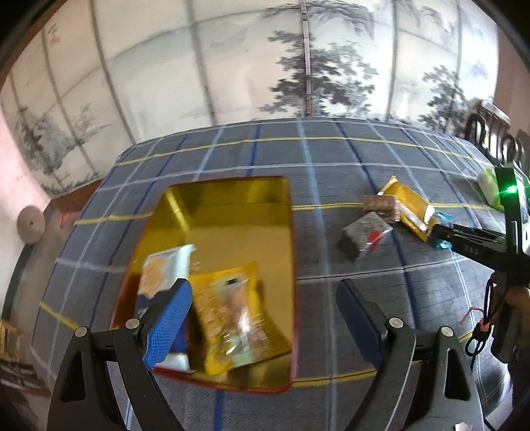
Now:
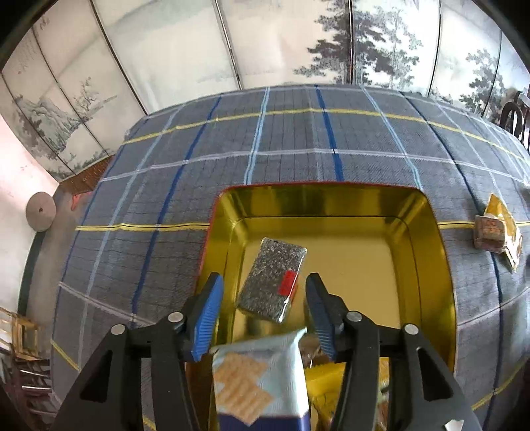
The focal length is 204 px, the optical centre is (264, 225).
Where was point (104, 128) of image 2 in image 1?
[97, 152]
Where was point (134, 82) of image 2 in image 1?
[126, 113]
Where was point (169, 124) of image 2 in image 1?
[149, 153]
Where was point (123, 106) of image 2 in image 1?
[115, 134]
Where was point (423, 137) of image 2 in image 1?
[335, 150]
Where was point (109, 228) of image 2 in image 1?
[101, 219]
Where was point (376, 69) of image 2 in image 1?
[333, 101]
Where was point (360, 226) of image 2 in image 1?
[253, 208]
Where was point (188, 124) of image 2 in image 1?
[163, 153]
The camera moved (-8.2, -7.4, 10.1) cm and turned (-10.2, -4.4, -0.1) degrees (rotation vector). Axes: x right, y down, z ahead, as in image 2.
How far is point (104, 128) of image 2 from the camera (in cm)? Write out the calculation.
In image 1: (97, 152)
Lens distortion: too large to triangulate
Depth by eye ≈ 81.9 cm
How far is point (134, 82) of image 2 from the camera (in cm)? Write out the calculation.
In image 1: (126, 113)
Lens distortion: too large to triangulate
Depth by eye ≈ 62.3 cm
